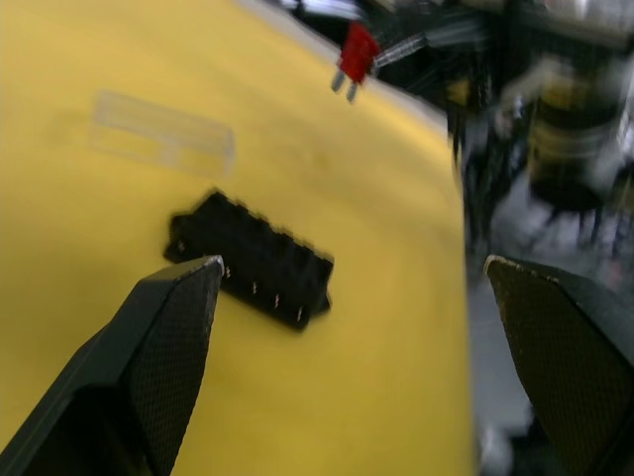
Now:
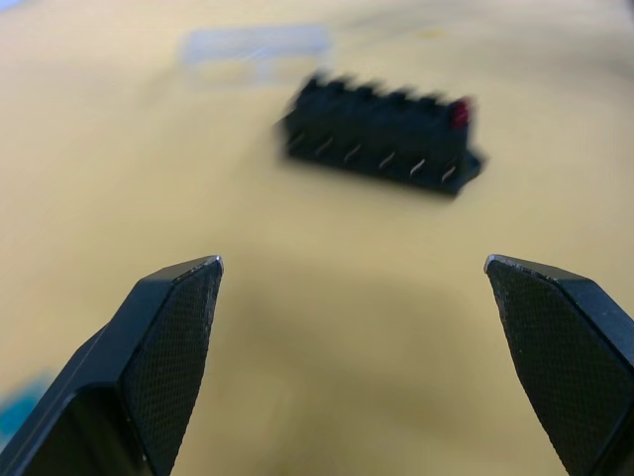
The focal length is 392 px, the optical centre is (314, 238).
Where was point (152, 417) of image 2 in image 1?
on the gripper
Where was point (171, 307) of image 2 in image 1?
on the gripper
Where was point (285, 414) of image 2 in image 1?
out of view
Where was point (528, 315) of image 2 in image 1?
on the gripper
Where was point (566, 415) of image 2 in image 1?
on the gripper
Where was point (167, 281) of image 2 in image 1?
on the gripper
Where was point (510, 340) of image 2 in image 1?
on the gripper
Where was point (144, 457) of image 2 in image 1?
on the gripper
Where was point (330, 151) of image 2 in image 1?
hidden
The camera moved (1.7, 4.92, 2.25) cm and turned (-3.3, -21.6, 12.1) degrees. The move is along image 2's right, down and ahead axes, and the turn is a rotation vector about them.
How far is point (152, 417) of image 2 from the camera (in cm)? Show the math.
Same point in image 1: it moves with the camera, so can't triangulate
Estimated depth ≈ 6.3 cm
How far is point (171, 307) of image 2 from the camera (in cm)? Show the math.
Same point in image 1: it moves with the camera, so can't triangulate
Estimated depth ≈ 7.1 cm
